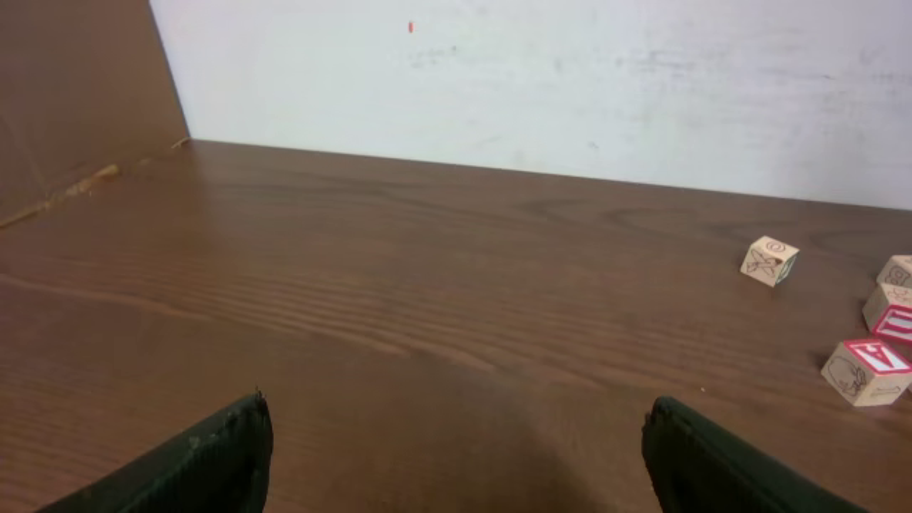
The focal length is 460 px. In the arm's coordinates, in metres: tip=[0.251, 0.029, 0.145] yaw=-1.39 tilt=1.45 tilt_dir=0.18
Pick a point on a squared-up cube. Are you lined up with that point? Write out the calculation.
Squared-up cube: pixel (865, 371)
Where the gripper would land if lowered straight down: below the picture
Gap right in the picture ≈ 0.256 m
Gap up in the picture ≈ 0.139 m
Picture right, in the arm's axes = (cos(yaw), sin(yaw)) = (cos(-1.39), sin(-1.39)) = (0.180, -0.984)
Picture up, in the arm's axes = (-sin(yaw), cos(yaw)) = (0.984, 0.180)
Move = gap right * picture right + gap up * picture up = 0.256 * (0.180, -0.984) + 0.139 * (0.984, 0.180) = (0.183, -0.227) m
Target = tip + move = (0.251, 0.029) + (0.183, -0.227) = (0.434, -0.198) m
Distance to move = sqrt(0.183^2 + (-0.227)^2) = 0.292 m
Lined up (within 0.02 m)? 0.292 >= 0.02, so no
